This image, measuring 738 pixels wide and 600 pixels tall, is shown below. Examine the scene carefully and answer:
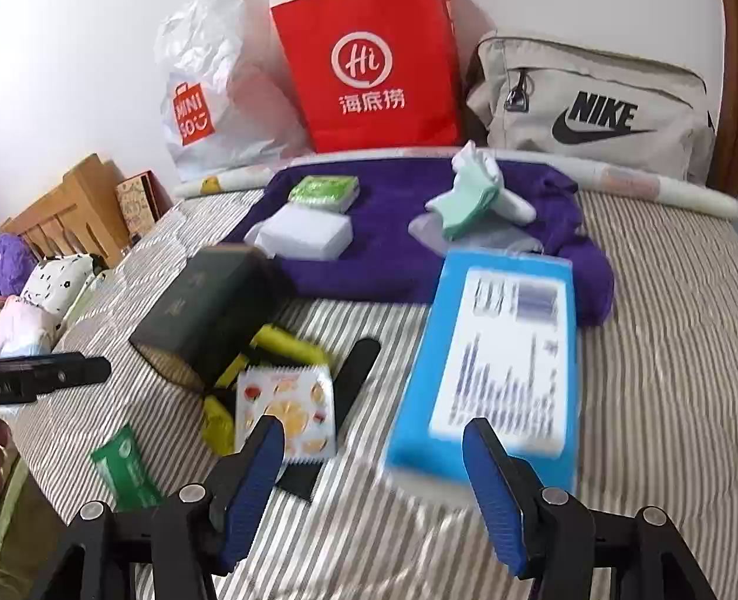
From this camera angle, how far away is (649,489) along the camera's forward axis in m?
0.148

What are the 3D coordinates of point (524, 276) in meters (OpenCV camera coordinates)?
(0.097, -0.016, 0.212)

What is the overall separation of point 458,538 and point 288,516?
0.103m

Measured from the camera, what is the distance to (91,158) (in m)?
0.729

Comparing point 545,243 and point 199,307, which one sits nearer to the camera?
point 199,307

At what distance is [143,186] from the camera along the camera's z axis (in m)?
0.791

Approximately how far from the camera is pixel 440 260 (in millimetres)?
313

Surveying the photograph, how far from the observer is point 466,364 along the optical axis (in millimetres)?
176

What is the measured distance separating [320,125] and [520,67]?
306mm

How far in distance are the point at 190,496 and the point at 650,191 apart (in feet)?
1.633

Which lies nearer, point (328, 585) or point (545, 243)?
point (328, 585)

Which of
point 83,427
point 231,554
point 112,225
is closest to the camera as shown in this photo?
point 231,554

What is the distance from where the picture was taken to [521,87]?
37.1cm

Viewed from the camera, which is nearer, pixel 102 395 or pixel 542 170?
pixel 102 395

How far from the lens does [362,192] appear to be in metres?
0.433

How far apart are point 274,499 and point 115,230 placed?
101.0 cm

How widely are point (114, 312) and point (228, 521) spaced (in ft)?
1.513

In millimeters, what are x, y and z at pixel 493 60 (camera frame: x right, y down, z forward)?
(160, -321, 381)

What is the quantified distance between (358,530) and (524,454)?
108mm

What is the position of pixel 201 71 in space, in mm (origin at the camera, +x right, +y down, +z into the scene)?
(-252, -353, 425)

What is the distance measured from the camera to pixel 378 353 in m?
0.268

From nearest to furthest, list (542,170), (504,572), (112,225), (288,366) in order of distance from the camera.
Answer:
(504,572), (288,366), (542,170), (112,225)

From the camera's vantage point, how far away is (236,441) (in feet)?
0.678
